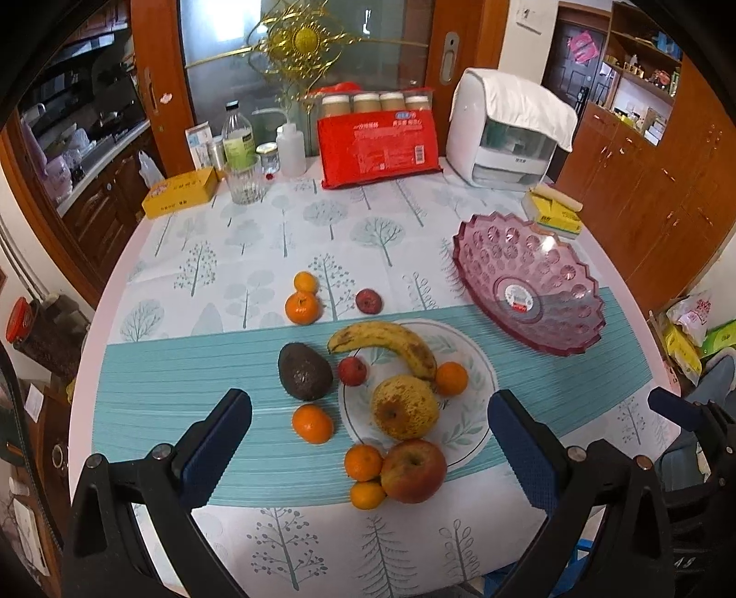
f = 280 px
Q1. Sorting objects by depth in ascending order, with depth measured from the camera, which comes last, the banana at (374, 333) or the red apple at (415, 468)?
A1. the banana

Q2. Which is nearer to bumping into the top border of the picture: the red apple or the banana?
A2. the banana

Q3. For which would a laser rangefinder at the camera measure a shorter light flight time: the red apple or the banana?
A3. the red apple

